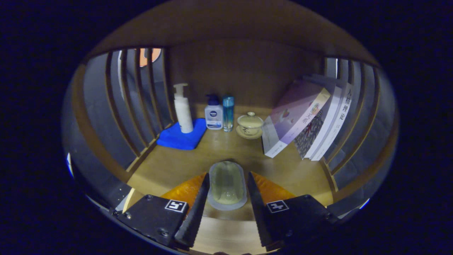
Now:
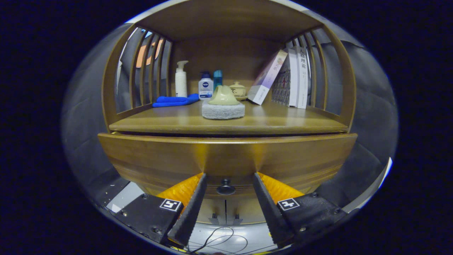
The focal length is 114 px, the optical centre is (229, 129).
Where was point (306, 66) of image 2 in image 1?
[345, 116]
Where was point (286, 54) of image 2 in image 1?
[329, 96]
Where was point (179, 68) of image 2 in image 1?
[178, 94]
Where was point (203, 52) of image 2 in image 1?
[208, 64]
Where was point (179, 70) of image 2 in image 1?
[178, 97]
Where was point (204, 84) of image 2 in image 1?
[211, 113]
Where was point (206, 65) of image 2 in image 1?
[214, 85]
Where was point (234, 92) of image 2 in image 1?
[247, 131]
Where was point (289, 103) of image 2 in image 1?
[304, 156]
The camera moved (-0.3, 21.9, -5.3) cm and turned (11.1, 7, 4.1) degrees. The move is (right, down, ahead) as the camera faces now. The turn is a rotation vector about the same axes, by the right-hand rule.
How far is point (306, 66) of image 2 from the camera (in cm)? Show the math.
In image 1: (345, 116)
Lens distortion: too large to triangulate
Estimated depth ~ 25.0 cm
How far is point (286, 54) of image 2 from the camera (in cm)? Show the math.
In image 1: (329, 96)
Lens distortion: too large to triangulate
Estimated depth ~ 25.0 cm
